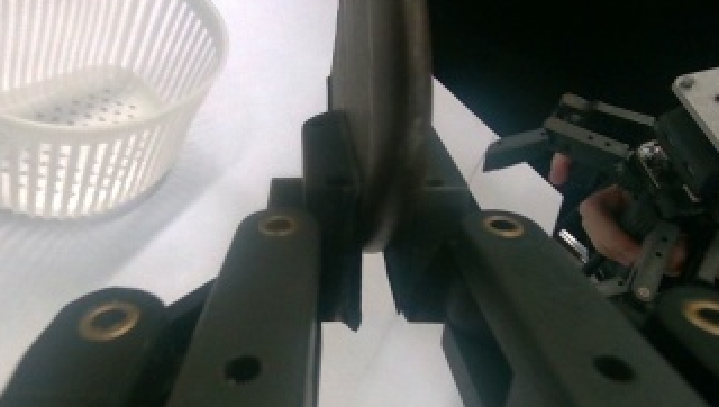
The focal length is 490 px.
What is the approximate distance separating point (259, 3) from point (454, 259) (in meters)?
0.42

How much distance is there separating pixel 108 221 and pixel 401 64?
0.798 ft

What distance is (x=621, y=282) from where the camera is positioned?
270mm

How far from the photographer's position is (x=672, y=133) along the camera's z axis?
268 mm

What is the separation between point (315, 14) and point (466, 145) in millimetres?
202

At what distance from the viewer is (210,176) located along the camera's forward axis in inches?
12.58

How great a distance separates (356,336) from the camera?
1.053 feet

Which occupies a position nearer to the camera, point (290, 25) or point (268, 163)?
point (268, 163)

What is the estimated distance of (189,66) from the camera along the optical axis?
0.933ft

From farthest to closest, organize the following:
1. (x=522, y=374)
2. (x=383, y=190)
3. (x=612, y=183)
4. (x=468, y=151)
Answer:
1. (x=468, y=151)
2. (x=612, y=183)
3. (x=383, y=190)
4. (x=522, y=374)

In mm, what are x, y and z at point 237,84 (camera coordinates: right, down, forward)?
(-96, -93, 375)

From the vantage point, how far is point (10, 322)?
217mm

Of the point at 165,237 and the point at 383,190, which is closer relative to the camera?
the point at 383,190

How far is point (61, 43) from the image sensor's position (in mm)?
260

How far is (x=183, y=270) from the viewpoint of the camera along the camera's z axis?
0.28 m

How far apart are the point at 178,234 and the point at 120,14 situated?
0.13m

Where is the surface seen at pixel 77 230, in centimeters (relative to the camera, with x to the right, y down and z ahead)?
(-15.3, 1.5, 25.4)

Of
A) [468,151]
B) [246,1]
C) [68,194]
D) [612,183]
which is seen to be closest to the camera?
[68,194]

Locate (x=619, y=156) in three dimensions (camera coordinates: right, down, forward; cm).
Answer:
(15.0, -2.7, 29.1)

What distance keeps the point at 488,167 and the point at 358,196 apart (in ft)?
0.80

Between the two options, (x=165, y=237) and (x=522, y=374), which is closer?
(x=522, y=374)

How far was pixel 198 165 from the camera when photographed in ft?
1.04
